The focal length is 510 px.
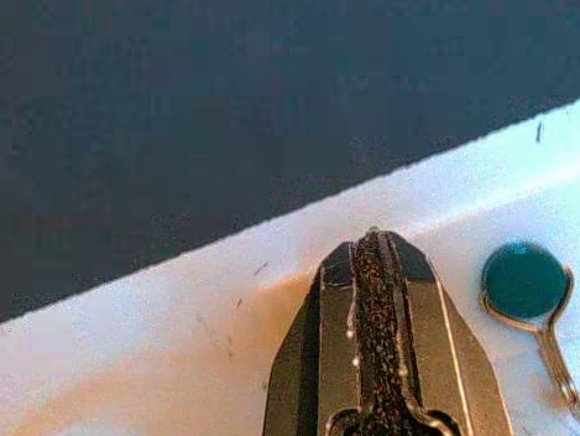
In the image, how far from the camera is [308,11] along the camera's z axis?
11.7 centimetres

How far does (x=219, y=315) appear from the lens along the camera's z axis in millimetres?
120

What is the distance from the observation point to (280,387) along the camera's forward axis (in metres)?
0.073

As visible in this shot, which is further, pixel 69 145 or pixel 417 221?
pixel 69 145

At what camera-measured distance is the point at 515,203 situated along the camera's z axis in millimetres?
105

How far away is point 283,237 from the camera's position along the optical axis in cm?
11.8

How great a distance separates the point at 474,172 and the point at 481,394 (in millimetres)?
54

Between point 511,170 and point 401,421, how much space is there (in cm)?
6.4

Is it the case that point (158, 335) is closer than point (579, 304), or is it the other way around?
point (579, 304)

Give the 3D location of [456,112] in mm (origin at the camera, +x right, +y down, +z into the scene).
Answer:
(39, -25, 115)

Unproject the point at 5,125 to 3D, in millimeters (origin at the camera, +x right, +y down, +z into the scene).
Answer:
(-74, -24, 133)

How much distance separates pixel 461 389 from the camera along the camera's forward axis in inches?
2.62

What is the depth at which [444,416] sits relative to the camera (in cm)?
6.4

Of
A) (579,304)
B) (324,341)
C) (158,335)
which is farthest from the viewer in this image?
(158,335)

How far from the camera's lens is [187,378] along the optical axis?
0.399 feet

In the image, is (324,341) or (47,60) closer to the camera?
(324,341)

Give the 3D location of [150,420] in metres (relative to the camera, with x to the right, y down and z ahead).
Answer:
(-0.033, 0.048, 0.124)

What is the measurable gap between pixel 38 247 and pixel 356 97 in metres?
0.091

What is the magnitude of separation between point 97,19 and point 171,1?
1.9cm

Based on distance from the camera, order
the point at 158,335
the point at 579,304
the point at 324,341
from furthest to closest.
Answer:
the point at 158,335, the point at 579,304, the point at 324,341

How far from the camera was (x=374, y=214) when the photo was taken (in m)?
0.113

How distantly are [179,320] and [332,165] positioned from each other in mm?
52

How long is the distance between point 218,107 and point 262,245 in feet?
0.119
